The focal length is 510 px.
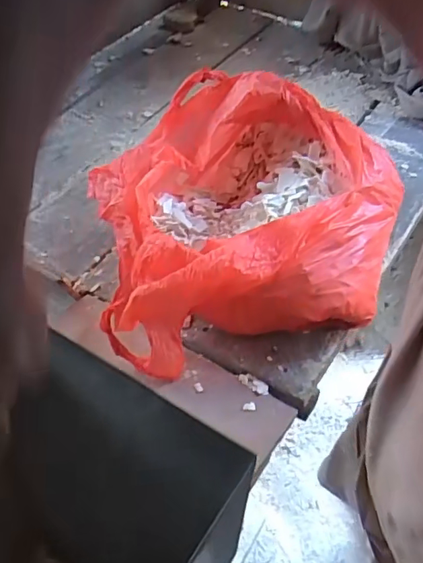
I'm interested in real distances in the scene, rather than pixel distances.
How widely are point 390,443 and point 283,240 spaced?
243 millimetres

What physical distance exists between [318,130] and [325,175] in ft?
0.281

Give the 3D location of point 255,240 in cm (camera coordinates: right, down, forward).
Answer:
(4.8, -4.5, 55.8)

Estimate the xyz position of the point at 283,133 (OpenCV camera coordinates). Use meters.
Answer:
(0.102, -0.211, 0.729)

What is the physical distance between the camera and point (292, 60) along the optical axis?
1.002 meters

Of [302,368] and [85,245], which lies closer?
[302,368]

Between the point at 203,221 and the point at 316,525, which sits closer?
the point at 203,221

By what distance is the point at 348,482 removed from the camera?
2.808 ft

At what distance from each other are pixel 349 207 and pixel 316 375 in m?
0.194

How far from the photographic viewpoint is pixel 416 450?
1.024ft

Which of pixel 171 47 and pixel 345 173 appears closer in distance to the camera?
pixel 345 173

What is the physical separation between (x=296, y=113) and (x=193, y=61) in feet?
1.400

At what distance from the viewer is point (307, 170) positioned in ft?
2.153

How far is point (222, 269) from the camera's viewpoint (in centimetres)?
52.3

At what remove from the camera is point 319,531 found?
1.233m

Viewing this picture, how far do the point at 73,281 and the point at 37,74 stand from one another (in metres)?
0.518

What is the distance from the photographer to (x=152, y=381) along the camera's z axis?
1.878 ft

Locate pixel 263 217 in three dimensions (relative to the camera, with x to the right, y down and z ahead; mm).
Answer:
(62, -77, 613)

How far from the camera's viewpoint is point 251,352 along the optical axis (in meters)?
0.593

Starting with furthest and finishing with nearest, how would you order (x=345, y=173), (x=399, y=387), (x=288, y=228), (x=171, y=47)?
(x=171, y=47) > (x=345, y=173) > (x=288, y=228) > (x=399, y=387)

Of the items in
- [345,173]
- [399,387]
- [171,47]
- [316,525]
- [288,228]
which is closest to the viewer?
[399,387]

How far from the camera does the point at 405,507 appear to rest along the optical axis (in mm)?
356

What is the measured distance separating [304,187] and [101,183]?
0.820ft
